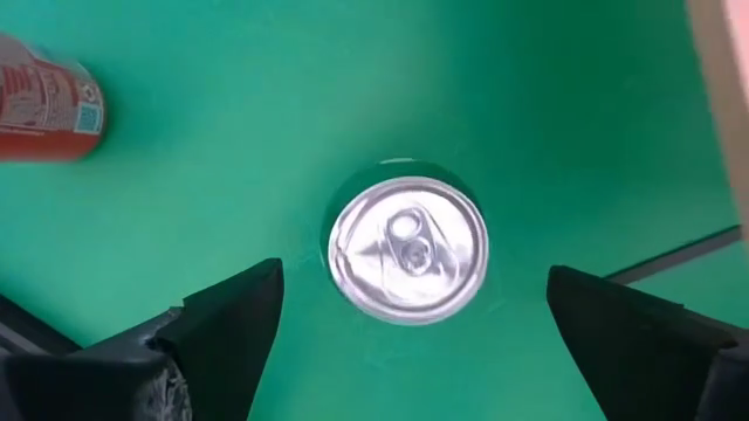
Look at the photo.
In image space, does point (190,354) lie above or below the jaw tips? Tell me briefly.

In the image, point (190,354) is below the jaw tips.

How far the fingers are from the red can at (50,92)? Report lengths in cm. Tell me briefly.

I estimate 20.4 cm.

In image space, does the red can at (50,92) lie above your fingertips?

Yes.

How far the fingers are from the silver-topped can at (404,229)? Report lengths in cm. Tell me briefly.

I estimate 2.2 cm.

